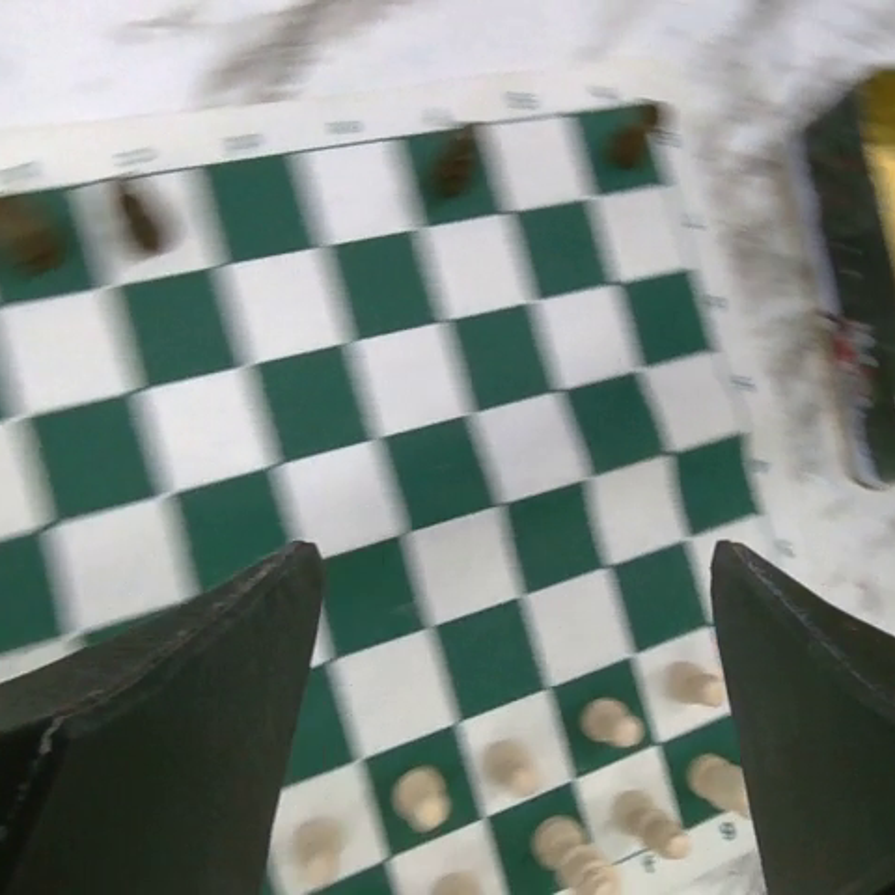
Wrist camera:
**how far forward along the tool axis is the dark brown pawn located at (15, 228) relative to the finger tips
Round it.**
6 in

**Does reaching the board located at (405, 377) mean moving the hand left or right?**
Left

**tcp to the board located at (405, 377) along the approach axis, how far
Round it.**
5 in

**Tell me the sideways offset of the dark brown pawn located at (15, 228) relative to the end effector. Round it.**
Left: 7 in

